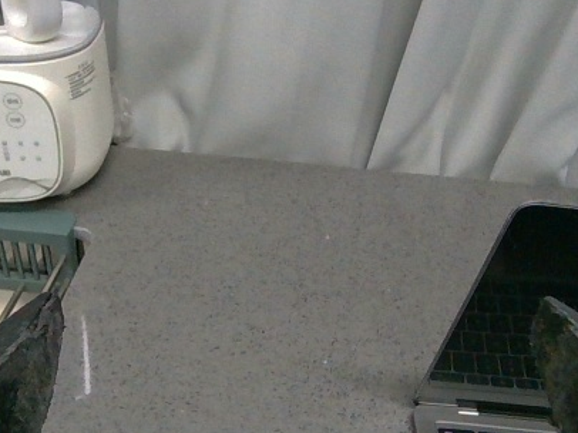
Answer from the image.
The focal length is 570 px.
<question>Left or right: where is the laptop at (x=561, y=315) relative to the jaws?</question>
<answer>right</answer>
